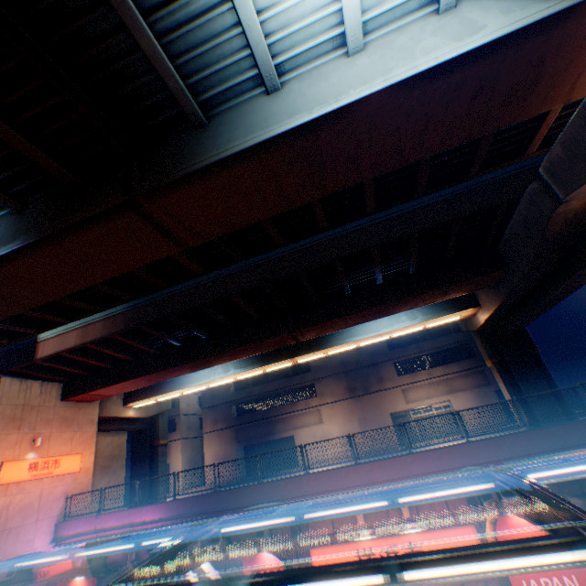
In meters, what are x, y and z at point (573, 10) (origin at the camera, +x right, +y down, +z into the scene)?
(4.57, -4.60, 4.77)

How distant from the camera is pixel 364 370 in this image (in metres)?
34.6

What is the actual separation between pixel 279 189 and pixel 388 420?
3173 centimetres

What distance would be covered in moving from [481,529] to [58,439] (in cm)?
2274

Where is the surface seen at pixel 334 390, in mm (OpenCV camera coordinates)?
(4945, 11576, 34781)

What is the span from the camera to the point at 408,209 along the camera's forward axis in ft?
42.3

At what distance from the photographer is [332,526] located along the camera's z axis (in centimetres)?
1280

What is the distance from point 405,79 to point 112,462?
102 feet

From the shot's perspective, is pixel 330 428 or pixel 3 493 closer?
pixel 3 493

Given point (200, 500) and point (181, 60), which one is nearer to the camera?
point (181, 60)

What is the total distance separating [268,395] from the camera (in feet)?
124

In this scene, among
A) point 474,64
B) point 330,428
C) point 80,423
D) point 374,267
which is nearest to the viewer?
point 474,64

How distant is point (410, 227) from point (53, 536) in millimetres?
25150

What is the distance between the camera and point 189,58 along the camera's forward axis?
18.2ft

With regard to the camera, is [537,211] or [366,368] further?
[366,368]

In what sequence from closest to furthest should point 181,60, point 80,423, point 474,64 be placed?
1. point 474,64
2. point 181,60
3. point 80,423

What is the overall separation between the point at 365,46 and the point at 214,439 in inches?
1594

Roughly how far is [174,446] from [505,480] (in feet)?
134

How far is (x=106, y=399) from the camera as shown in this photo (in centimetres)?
2267

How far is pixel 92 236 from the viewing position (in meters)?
7.07

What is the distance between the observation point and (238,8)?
4883mm

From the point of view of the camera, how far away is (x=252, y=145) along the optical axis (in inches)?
227

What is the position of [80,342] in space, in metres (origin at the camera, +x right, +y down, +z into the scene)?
(-11.52, 2.70, 15.85)
